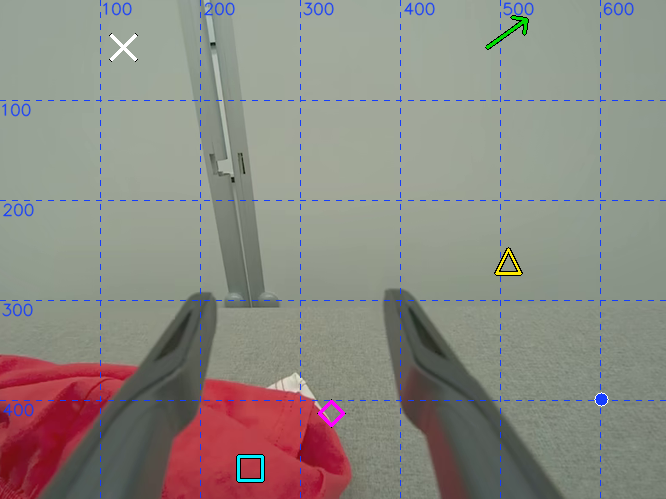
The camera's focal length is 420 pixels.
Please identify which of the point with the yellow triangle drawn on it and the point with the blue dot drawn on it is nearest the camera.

The point with the blue dot drawn on it

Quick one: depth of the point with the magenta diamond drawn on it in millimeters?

303 mm

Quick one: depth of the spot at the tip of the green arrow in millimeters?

621 mm

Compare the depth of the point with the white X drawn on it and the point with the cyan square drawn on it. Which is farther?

The point with the white X drawn on it

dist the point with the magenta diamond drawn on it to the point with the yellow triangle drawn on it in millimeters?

537 mm

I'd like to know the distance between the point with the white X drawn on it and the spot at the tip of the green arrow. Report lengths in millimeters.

603 mm

